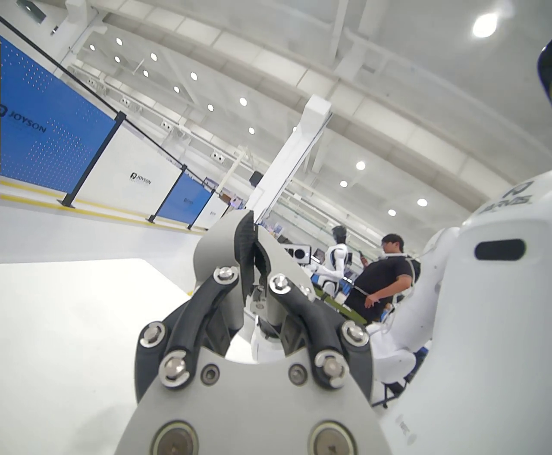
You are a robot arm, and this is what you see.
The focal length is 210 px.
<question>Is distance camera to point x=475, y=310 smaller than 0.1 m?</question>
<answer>Nope</answer>
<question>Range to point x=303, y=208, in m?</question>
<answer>7.45 m</answer>
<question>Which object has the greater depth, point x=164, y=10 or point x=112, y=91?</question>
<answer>Point x=112, y=91</answer>
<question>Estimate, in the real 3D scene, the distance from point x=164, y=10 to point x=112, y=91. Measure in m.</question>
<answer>3.11 m</answer>
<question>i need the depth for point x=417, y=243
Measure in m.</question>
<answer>6.77 m</answer>
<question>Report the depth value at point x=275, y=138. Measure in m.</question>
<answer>7.05 m</answer>
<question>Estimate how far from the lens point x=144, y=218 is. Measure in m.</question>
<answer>3.50 m</answer>
